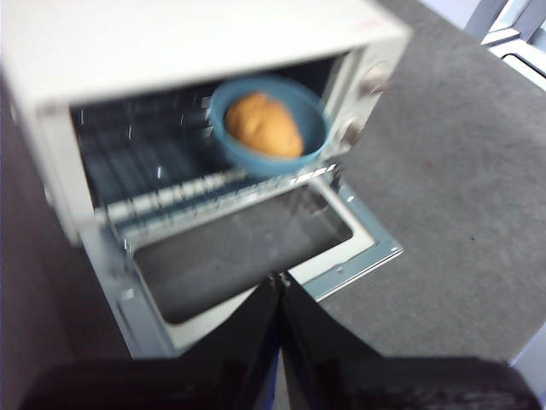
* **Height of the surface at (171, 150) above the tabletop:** 5.1 centimetres
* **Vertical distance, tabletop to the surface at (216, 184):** 4.9 centimetres
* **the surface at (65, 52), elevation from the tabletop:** 20.6 centimetres
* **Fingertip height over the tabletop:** 26.9 centimetres
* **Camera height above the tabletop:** 38.1 centimetres
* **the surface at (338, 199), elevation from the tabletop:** 2.1 centimetres
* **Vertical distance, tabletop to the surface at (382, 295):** 0.0 centimetres
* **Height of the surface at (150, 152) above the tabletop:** 5.2 centimetres
